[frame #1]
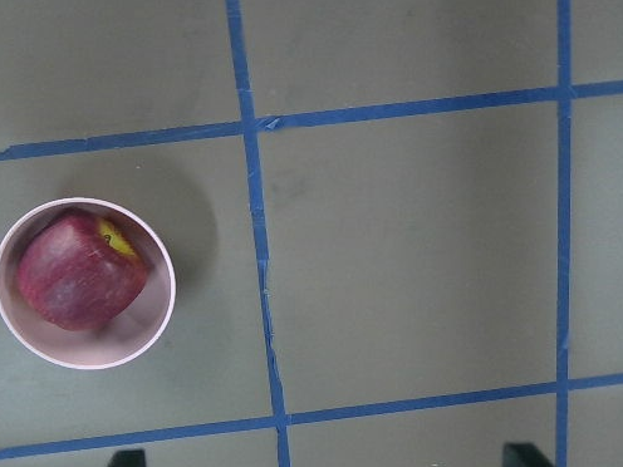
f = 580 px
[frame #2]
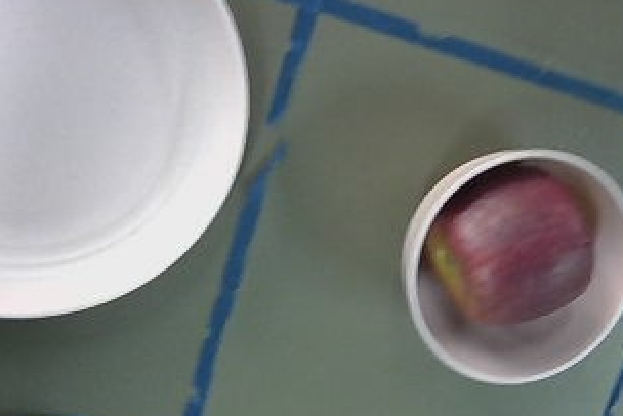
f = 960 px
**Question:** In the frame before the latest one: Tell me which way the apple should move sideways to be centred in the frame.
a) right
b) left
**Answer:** a

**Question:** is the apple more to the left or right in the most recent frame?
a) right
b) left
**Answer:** a

